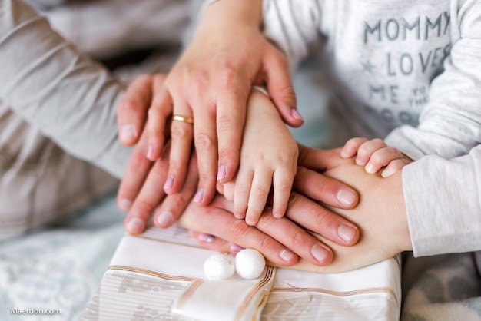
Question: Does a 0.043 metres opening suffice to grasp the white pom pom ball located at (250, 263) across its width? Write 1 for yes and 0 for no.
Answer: 1

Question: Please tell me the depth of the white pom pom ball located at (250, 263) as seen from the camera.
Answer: 0.614 metres

